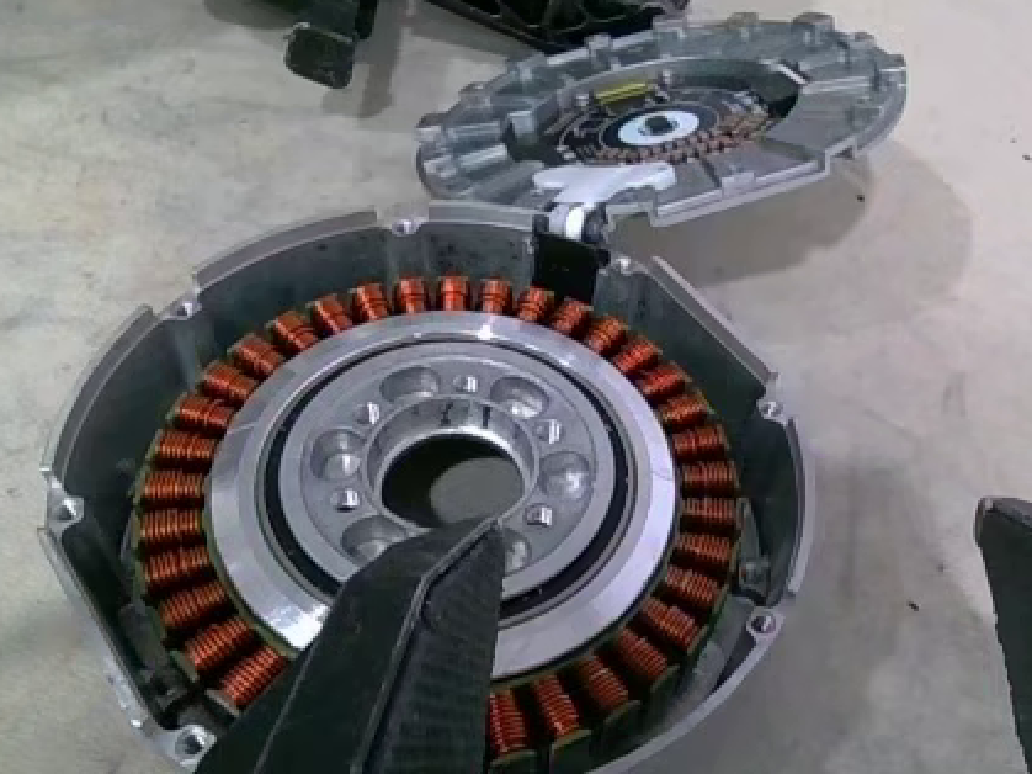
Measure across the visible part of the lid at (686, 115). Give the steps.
Real size ≈ 9.1 cm
Opposite edges: (426, 188), (899, 57)
Size in pixels = √((899 − 426)² + (188 − 57)²) = 491 px
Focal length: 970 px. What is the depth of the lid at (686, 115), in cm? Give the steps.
Depth = focal length × real size ÷ size in pixels = 970 × 9.1 ÷ 491 = 18.0 cm
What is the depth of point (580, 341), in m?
0.141
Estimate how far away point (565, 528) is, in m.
0.119
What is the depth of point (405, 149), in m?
0.185
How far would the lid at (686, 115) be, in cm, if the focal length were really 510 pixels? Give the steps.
Depth = focal length × real size ÷ size in pixels = 510 × 9.1 ÷ 491 = 9.5 cm
